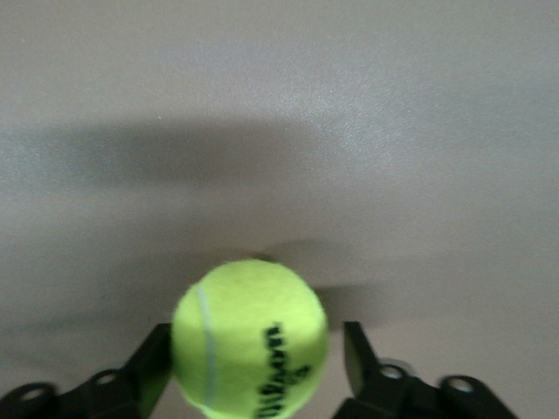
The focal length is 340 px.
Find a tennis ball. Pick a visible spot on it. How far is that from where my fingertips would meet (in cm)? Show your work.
Where the fingertips would meet: at (259, 333), depth ≈ 16.4 cm
Tennis ball: at (249, 329), depth ≈ 11.8 cm
Forward = object depth - fingertip depth = 11.8 - 16.4 = -4.6 cm
Right of the fingertips ≈ 0.0 cm
Down from the fingertips ≈ -1.8 cm
Distance = sqrt(forward^2 + right^2 + down^2) = sqrt((-4.6)^2 + 0.0^2 + (-1.8)^2) = 4.9 cm
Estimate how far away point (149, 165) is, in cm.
15.6
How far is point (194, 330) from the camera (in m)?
0.121
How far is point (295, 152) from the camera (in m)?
0.158
